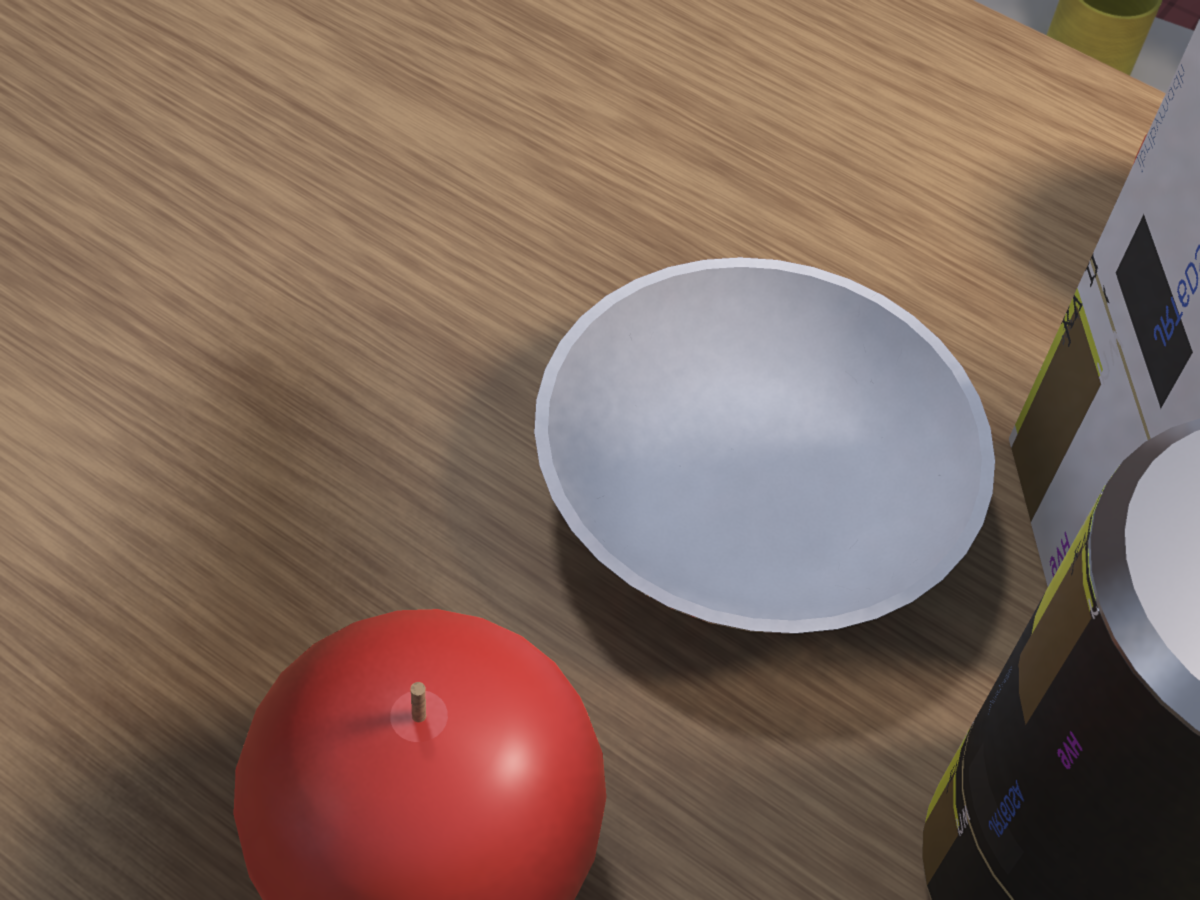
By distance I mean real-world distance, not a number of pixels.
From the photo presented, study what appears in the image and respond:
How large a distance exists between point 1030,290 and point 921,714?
0.437 ft

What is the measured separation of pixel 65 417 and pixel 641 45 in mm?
200

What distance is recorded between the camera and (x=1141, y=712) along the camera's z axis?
24.7cm

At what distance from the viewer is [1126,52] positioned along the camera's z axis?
1452 millimetres

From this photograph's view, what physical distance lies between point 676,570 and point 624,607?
1.4cm

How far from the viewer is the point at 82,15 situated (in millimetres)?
482

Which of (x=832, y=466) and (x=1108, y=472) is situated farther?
(x=832, y=466)

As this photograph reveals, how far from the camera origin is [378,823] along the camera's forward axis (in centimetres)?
28.4

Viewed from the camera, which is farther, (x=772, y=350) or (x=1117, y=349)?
(x=772, y=350)

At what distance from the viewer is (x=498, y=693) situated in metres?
0.297

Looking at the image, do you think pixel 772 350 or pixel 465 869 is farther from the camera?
pixel 772 350

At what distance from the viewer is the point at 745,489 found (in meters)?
0.397

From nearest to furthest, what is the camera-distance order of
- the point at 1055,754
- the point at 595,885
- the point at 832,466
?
1. the point at 1055,754
2. the point at 595,885
3. the point at 832,466

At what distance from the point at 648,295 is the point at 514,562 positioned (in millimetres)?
73

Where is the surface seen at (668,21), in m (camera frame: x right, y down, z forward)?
(0.020, -0.127, 0.499)

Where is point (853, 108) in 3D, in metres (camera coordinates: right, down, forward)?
(0.073, -0.098, 0.482)

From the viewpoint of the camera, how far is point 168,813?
345mm

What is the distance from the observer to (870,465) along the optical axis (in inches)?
15.86

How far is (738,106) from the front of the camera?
0.479m

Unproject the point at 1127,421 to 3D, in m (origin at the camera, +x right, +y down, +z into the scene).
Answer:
(0.108, -0.006, 0.344)

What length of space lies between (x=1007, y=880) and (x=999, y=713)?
0.032 m

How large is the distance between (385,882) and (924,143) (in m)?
0.281

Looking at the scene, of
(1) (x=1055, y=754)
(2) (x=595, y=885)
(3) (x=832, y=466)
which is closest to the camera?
(1) (x=1055, y=754)
